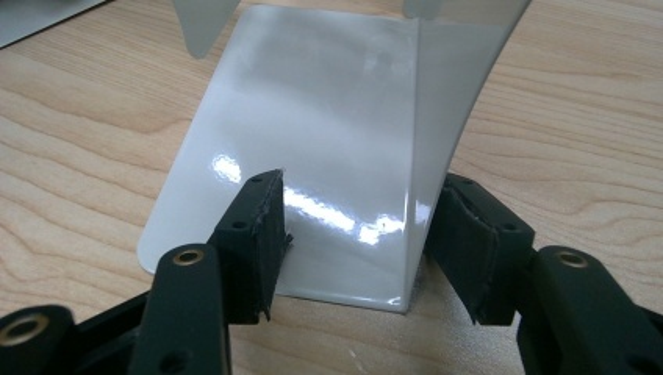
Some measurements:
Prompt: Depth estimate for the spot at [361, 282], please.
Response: 10.2cm

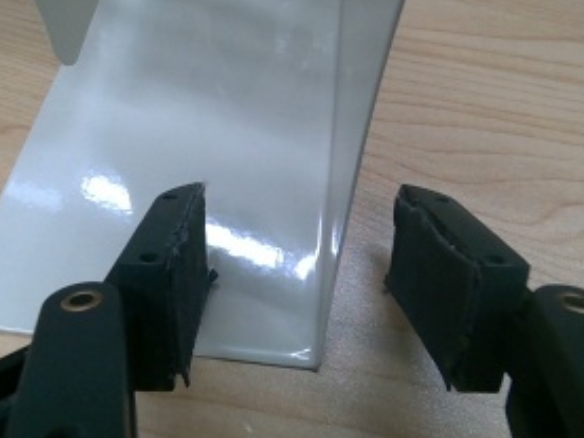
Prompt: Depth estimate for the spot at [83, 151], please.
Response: 12.6cm

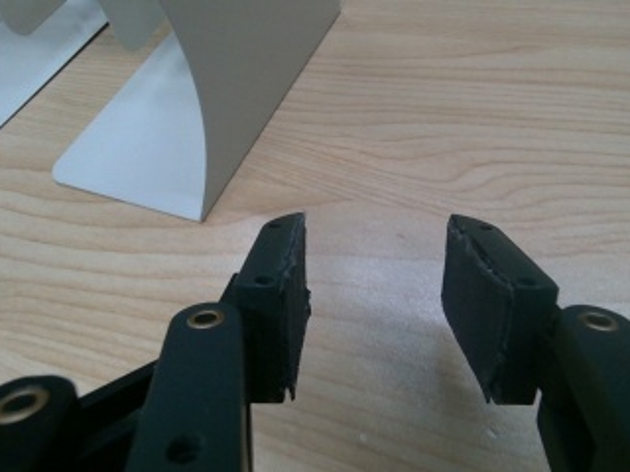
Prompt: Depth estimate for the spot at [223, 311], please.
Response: 7.1cm

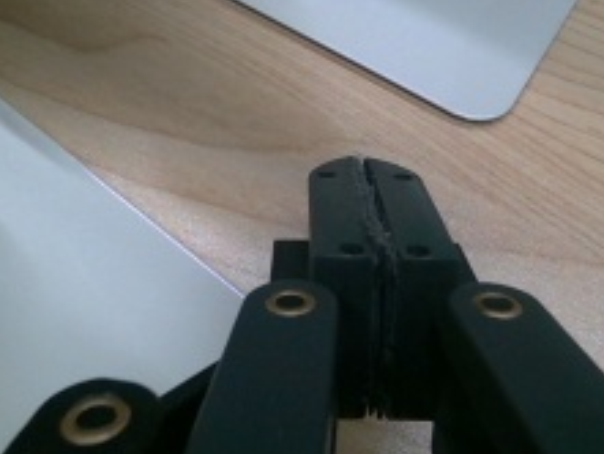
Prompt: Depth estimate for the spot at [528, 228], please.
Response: 11.8cm

